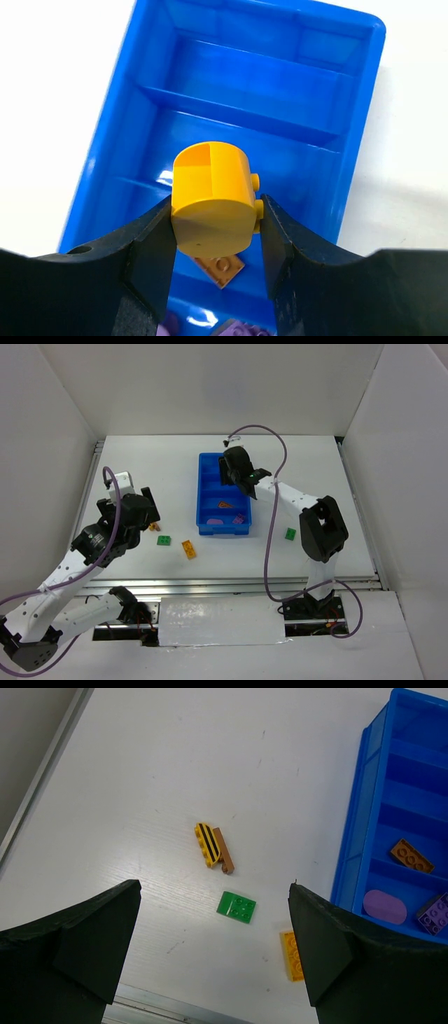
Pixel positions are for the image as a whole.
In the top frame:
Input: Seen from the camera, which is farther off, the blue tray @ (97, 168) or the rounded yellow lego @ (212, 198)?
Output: The blue tray
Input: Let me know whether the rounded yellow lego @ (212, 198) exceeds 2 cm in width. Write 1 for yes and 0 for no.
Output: 1
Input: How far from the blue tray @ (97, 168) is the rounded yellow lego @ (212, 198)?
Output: 138 mm
